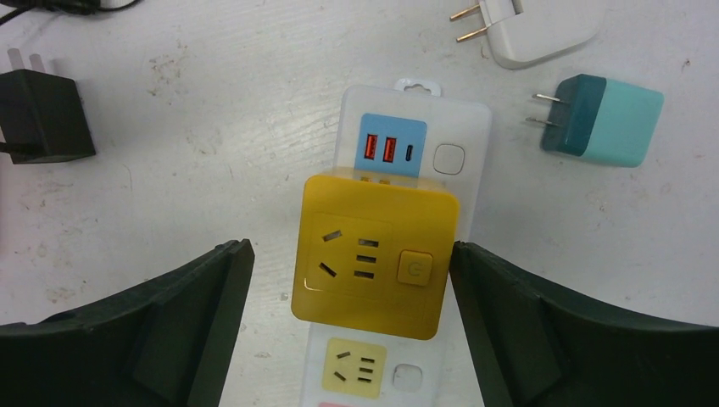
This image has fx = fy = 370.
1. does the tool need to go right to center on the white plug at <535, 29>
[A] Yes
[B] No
A
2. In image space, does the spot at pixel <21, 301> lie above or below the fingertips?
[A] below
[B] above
A
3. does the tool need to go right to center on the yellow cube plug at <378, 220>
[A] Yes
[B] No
A
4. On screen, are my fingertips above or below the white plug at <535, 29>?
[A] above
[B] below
B
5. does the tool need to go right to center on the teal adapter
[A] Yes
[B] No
A
